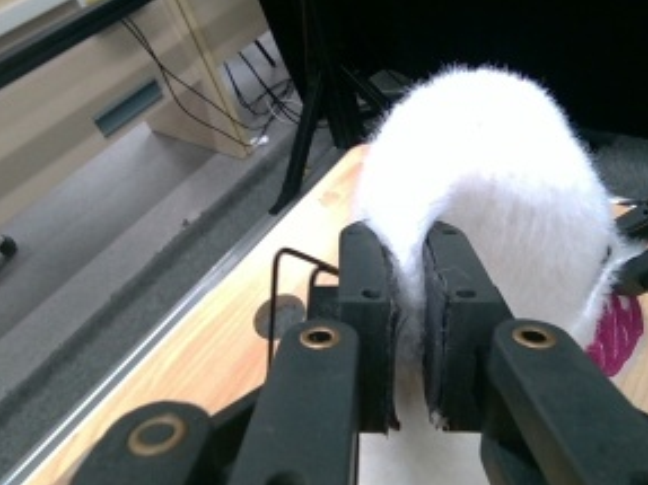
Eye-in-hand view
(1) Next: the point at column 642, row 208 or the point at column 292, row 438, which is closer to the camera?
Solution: the point at column 292, row 438
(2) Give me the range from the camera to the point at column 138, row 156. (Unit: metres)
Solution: ~1.89 m
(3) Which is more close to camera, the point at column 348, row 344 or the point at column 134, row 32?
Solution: the point at column 348, row 344
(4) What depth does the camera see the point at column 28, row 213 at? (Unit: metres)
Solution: ~1.81 m
